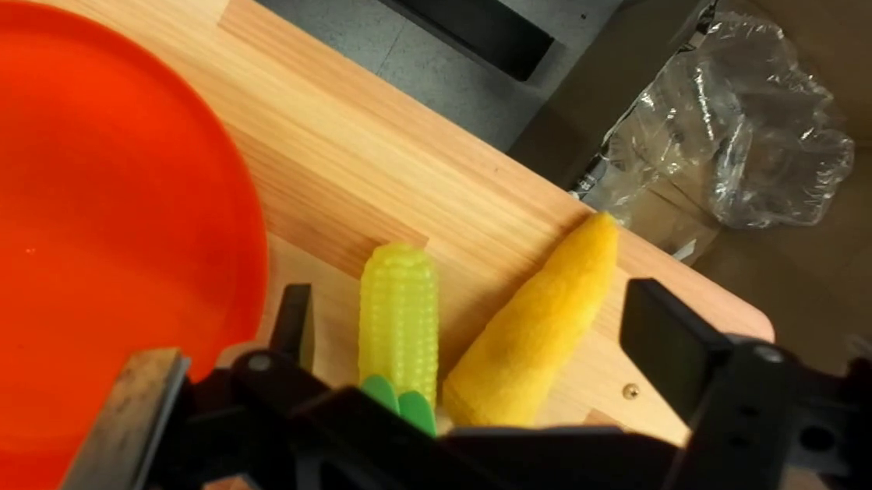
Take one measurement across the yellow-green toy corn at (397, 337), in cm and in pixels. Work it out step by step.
Physical size ≈ 3.2 cm
Opposite edges: (358, 337), (438, 339)
Size in pixels = √((438 - 358)² + (339 - 337)²) = 80 px
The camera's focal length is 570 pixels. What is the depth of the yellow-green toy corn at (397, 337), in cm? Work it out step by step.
Distance = focal length · physical size / size in pixels = 570 · 3.2 / 80 = 22.8 cm
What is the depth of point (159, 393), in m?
0.098
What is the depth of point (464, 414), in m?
0.235
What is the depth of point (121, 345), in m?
0.240
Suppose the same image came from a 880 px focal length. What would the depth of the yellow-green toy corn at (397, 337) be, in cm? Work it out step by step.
Distance = focal length · physical size / size in pixels = 880 · 3.2 / 80 = 35.2 cm
